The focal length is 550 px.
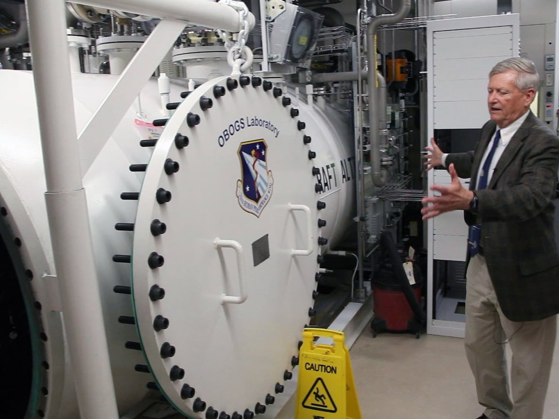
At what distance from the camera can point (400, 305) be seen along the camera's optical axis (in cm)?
352

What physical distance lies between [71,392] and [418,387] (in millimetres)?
2020

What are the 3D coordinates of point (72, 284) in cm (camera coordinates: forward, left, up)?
(108, 40, -15)

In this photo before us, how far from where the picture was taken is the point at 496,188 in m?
2.12

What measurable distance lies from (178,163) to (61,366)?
577mm

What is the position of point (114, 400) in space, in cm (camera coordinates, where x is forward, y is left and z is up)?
(118, 35, -41)

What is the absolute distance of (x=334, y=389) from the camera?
208cm

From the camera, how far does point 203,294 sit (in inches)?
62.3

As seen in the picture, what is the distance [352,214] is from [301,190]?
1575 millimetres

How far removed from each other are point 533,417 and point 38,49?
7.22ft

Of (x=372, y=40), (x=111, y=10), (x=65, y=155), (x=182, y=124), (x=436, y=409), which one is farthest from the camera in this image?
(x=372, y=40)

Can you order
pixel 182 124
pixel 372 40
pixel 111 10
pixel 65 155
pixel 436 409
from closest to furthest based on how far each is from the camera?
pixel 65 155 → pixel 182 124 → pixel 111 10 → pixel 436 409 → pixel 372 40

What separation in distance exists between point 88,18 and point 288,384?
1.71 m

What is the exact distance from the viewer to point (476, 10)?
17.5ft

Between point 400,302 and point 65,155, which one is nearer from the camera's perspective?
point 65,155

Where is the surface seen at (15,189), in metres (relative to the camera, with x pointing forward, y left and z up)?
(1.27, 0.60, 0.05)

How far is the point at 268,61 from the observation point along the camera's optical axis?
298 cm

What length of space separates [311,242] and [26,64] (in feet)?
8.57

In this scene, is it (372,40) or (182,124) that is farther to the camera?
(372,40)

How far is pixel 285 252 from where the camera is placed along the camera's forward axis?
82.7 inches

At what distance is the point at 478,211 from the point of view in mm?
1918

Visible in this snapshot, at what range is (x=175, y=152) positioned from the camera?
1456 mm

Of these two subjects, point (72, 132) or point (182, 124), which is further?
point (182, 124)
